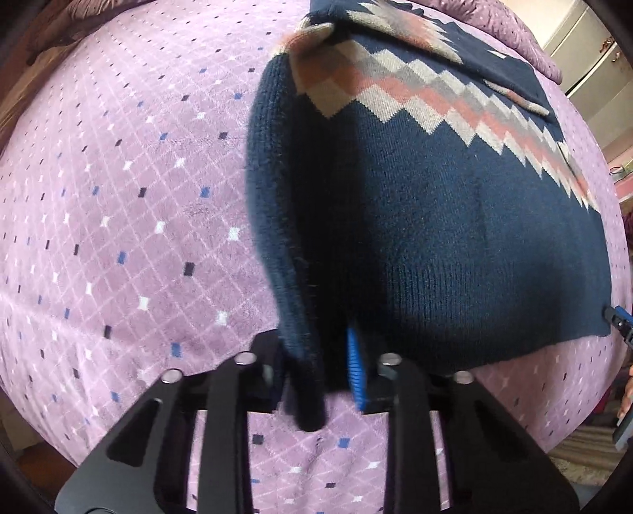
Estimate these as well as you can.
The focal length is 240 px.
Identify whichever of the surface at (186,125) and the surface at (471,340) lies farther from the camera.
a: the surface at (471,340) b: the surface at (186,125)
b: the surface at (186,125)
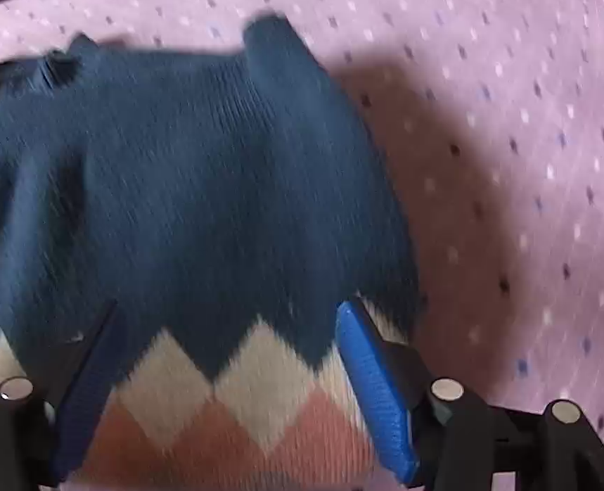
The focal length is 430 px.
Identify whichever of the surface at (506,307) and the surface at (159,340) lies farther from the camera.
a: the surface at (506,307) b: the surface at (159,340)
a: the surface at (506,307)
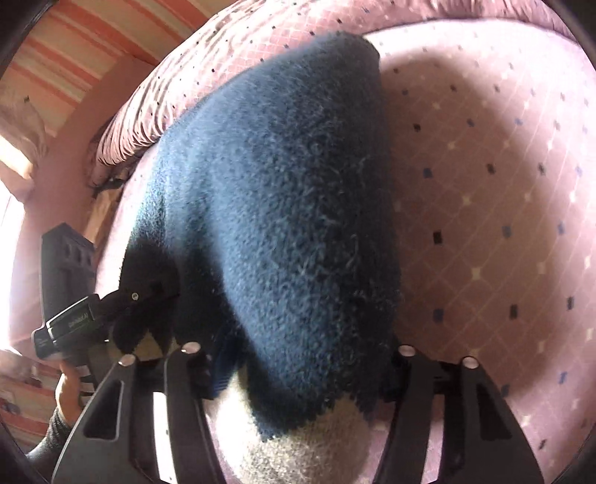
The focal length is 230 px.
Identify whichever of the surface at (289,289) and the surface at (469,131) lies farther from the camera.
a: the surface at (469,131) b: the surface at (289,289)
a: the surface at (469,131)
